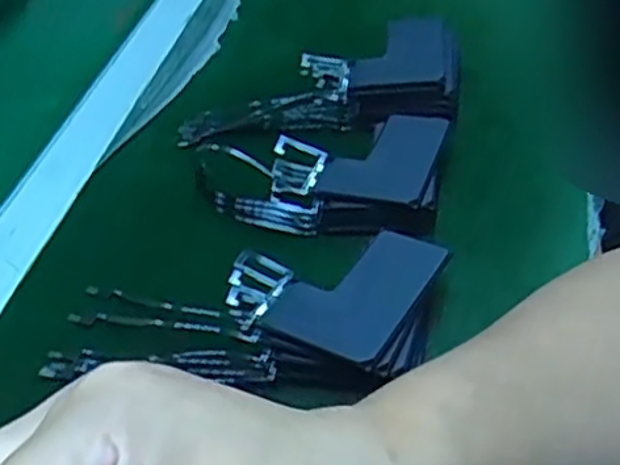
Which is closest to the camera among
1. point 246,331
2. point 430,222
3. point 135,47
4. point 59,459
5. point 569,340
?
point 59,459

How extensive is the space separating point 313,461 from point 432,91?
13.18 inches

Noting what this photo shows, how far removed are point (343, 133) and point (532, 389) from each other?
0.30 meters

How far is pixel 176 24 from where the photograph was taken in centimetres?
64.1

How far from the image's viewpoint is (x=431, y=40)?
48.8 centimetres

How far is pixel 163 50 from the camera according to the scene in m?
0.62

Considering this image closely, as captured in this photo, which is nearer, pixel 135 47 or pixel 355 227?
pixel 355 227

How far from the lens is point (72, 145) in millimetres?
536

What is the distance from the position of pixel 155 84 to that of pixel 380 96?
0.594 ft

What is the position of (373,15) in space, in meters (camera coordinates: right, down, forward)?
(0.054, -0.184, 0.679)

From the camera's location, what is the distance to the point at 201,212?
45.2 cm

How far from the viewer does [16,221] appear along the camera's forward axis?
0.48 m

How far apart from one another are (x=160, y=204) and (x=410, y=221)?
5.95 inches

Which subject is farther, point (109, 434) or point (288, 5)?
point (288, 5)

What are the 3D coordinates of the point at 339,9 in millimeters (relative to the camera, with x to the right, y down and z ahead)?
(26, -194, 699)

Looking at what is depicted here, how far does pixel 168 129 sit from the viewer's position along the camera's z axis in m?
0.53

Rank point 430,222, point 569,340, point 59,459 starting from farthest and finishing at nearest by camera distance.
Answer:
point 430,222 → point 569,340 → point 59,459

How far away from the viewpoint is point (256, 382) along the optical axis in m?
0.36

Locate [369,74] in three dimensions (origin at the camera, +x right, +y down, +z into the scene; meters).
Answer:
(0.036, -0.096, 0.484)

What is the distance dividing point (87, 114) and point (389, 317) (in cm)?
32.4

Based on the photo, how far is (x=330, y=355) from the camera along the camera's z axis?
33.3 cm

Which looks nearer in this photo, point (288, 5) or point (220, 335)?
point (220, 335)
